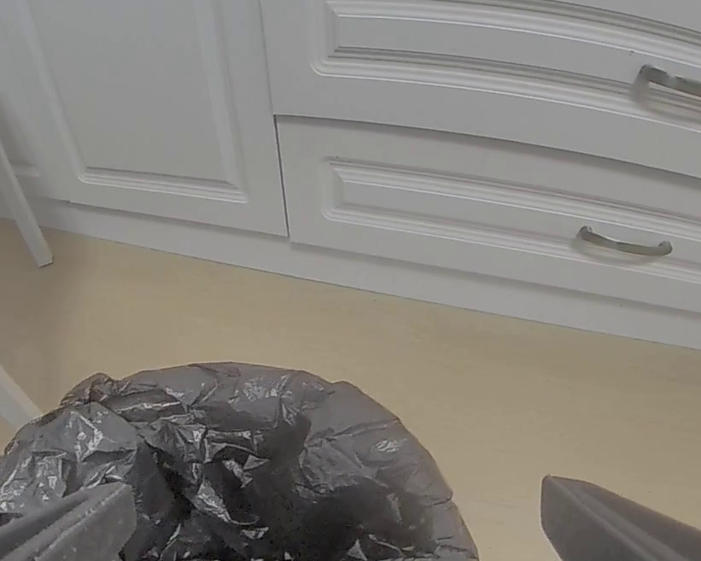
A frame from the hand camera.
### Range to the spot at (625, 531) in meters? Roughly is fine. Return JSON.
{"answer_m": 0.06}

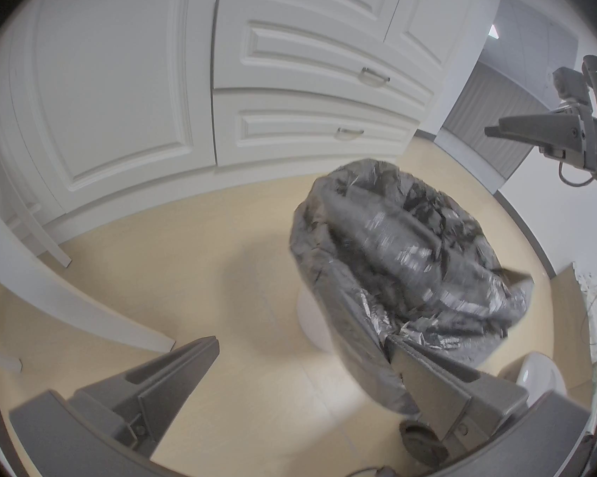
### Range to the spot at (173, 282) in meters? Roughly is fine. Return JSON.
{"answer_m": 0.30}

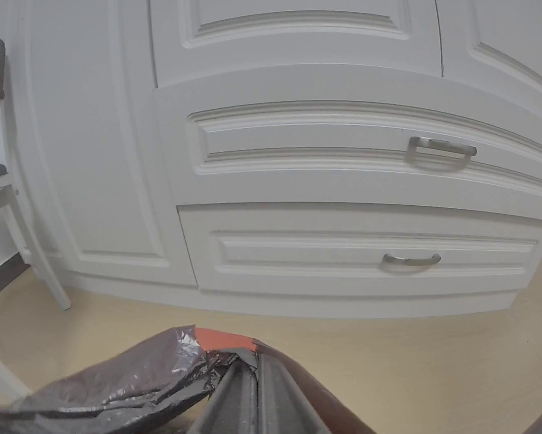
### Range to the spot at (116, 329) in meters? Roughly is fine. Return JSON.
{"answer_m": 0.38}

